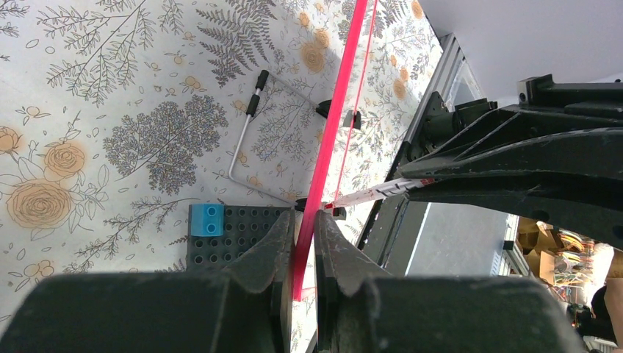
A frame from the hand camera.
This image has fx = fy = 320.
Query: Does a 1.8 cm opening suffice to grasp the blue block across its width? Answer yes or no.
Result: no
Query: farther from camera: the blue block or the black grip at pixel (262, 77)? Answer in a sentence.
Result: Comparing how far the blue block and the black grip at pixel (262, 77) are from the camera, the farther is the black grip.
